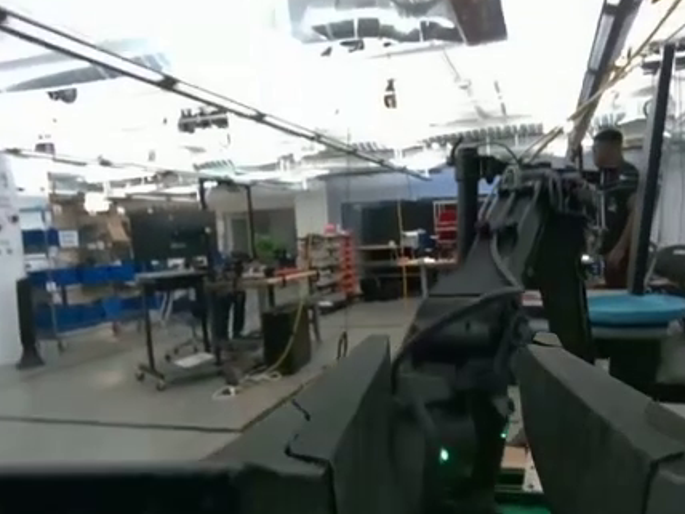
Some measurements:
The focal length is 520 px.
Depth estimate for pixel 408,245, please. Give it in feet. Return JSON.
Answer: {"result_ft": 20}
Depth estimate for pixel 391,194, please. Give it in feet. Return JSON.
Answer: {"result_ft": 20}
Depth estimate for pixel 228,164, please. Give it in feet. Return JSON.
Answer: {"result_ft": 20}
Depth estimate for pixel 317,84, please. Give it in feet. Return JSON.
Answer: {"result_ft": 19}
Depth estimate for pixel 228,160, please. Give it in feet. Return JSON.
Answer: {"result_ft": 20}
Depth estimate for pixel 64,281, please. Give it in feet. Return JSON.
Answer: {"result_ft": 20}
